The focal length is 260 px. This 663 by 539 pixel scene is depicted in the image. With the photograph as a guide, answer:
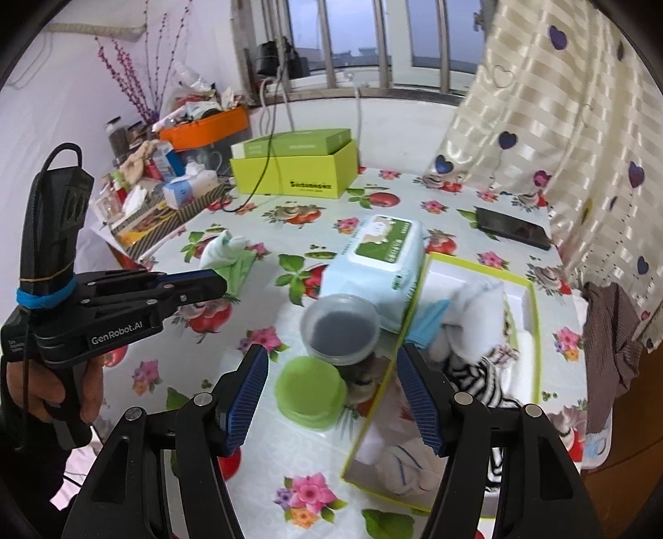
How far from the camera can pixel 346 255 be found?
28.2 cm

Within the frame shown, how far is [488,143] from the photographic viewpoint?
38.8 centimetres

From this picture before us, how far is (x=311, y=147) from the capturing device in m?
0.445

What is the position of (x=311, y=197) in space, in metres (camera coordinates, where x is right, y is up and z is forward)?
(-0.041, 0.181, 0.524)

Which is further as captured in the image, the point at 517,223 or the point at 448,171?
the point at 448,171

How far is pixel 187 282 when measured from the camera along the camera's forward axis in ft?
0.526

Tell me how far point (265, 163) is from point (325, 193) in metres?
0.151

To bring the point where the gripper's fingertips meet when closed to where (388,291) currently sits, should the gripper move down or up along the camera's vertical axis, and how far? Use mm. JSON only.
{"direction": "up", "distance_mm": 27}

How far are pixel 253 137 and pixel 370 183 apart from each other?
1.448 ft

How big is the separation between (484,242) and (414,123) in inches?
12.60

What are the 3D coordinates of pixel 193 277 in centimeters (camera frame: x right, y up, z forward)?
(-10.1, 0.3, 16.9)

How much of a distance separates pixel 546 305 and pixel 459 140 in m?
0.379

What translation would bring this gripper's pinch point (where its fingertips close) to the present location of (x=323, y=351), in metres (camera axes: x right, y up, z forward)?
(-0.007, -0.020, 0.075)

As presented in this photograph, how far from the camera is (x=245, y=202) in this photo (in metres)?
0.545

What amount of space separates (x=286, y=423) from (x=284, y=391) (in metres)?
0.062

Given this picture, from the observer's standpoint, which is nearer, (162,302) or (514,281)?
(162,302)

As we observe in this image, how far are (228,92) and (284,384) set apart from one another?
2.628 ft

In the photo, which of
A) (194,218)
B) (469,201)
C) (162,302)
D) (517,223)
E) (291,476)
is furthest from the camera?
(194,218)

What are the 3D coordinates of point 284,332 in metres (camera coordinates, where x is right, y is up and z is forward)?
(-0.054, -0.059, 0.290)

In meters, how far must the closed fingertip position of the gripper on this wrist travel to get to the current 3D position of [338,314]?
0.103

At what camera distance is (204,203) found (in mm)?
558

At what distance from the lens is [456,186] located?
52.4 cm

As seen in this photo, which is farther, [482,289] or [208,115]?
[208,115]

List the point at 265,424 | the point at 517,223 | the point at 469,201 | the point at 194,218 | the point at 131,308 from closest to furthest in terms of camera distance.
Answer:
the point at 131,308, the point at 265,424, the point at 517,223, the point at 469,201, the point at 194,218

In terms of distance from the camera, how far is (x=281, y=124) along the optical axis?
63.1 cm

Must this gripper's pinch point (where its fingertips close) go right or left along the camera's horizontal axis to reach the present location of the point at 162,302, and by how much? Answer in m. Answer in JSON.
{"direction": "left", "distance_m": 0.102}

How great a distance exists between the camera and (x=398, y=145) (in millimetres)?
538
